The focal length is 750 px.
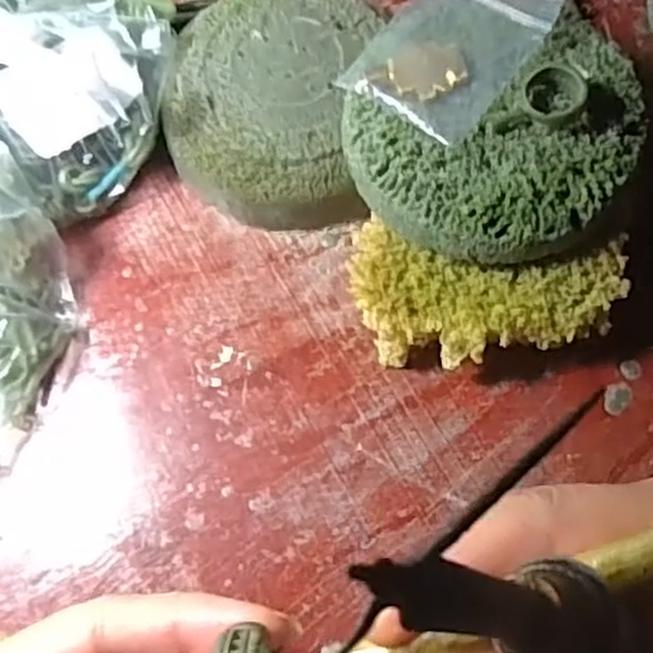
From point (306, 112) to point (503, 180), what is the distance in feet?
0.289

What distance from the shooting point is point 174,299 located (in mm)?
305

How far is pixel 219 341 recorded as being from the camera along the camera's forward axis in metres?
0.298

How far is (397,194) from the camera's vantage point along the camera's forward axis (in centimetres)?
25.2

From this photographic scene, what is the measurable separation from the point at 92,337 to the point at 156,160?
0.082 meters

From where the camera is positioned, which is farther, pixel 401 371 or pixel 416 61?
pixel 401 371

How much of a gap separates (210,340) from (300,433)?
0.052m

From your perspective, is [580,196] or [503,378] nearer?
[580,196]

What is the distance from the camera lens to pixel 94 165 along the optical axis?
307 mm

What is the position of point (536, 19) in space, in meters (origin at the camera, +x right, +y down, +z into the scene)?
(0.073, -0.106, 0.254)

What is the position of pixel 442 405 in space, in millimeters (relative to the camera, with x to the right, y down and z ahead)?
(45, 30, 282)

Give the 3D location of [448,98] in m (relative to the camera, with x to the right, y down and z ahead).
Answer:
(0.042, -0.078, 0.253)

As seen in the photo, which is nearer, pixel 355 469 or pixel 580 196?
pixel 580 196

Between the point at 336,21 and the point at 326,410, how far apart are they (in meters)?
0.158

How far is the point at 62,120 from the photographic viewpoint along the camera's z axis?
0.969ft

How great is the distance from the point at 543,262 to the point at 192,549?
161 millimetres

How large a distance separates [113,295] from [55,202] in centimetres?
4.3

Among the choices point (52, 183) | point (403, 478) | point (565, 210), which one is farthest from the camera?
point (52, 183)

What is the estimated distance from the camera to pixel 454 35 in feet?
0.884

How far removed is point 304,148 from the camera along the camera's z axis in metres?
0.286

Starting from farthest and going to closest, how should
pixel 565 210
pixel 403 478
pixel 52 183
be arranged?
pixel 52 183 > pixel 403 478 > pixel 565 210

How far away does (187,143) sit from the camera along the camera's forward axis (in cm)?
29.9

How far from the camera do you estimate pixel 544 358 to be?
0.286 metres
